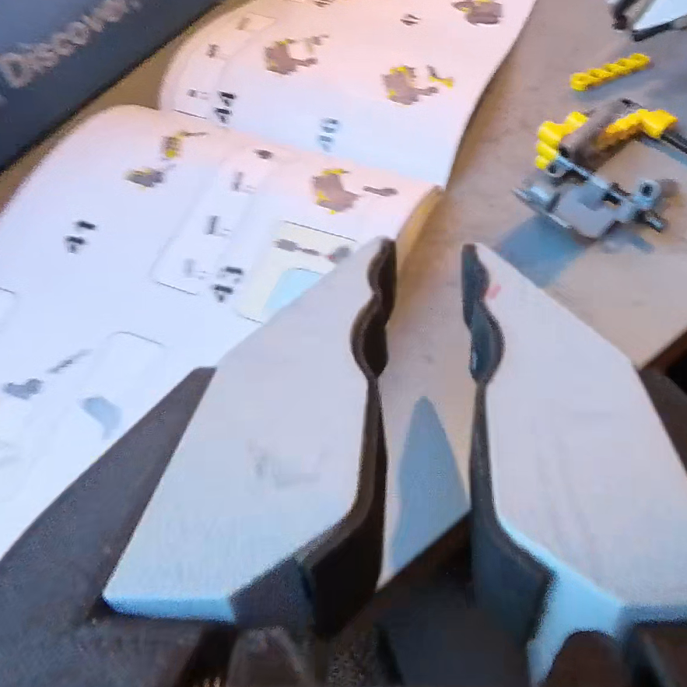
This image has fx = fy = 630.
- Guess how far pixel 252,308 is from the lens. I need it in mm.
- Approximately 195 millimeters.
- Guess how far pixel 608,46 is from the lens. I need it in mm.
- Approximately 272 millimeters.
- Pixel 221,542 and pixel 383,254: which of them is farther from the lens?
- Pixel 383,254.
- I'd like the distance from the camera to pixel 662,437. I need it in mm.
- Approximately 78 millimeters.
- Pixel 505,100 or pixel 448,237: which one is nearer the camera?
- Pixel 448,237.
- For the log: distance between pixel 448,237 and pixel 662,437, in mm?
- Approximately 153 millimeters.
